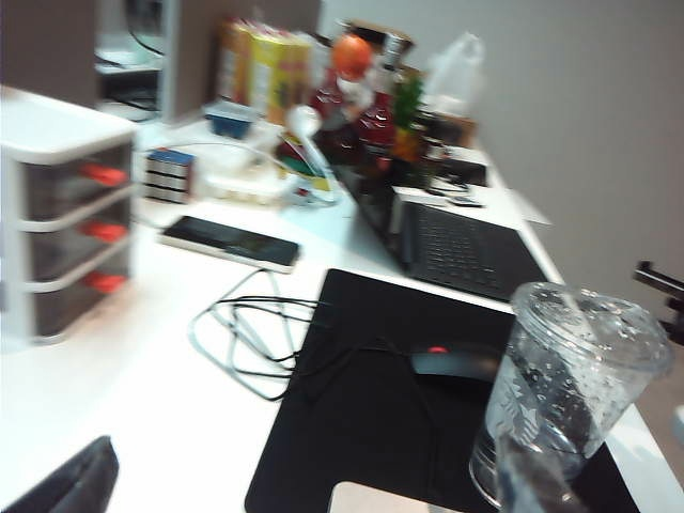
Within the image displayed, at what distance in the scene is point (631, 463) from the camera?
41.4 cm

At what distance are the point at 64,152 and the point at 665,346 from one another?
405 mm

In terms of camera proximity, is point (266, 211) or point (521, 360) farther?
point (266, 211)

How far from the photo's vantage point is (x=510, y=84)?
5.748ft

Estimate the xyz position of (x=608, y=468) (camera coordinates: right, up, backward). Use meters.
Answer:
(0.210, -0.172, -0.398)

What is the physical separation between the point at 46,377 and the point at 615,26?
1.930m

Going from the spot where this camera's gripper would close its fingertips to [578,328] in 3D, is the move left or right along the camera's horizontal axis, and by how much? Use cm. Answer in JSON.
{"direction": "right", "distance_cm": 14.4}

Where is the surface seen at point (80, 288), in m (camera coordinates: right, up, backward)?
(-0.225, -0.025, -0.405)

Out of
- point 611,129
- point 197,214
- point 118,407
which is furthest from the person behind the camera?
point 611,129

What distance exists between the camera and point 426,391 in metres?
0.430

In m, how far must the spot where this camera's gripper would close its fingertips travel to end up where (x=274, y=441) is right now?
0.267

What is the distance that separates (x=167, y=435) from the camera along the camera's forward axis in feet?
1.096

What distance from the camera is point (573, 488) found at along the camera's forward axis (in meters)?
0.368

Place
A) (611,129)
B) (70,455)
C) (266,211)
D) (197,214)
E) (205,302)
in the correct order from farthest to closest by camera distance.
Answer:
(611,129) → (266,211) → (197,214) → (205,302) → (70,455)

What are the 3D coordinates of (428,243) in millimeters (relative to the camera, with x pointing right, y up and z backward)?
(116, 22, -729)

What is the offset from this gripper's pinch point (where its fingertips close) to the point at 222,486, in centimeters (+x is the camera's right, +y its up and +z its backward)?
(-7.2, -10.7, -21.4)

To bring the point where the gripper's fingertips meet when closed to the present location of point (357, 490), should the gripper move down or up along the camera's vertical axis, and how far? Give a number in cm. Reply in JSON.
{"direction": "down", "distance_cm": 10.6}

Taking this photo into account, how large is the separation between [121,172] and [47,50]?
0.757ft

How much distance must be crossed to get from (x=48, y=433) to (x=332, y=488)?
187 millimetres

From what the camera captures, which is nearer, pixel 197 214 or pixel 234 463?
pixel 234 463

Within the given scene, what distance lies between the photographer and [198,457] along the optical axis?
0.324 metres

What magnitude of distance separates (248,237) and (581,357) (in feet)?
1.440

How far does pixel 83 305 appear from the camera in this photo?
41.7 centimetres

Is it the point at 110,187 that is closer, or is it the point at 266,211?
the point at 110,187

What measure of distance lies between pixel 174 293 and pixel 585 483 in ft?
1.307

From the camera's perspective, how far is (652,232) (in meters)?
1.929

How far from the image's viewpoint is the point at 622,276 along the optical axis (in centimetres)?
201.0
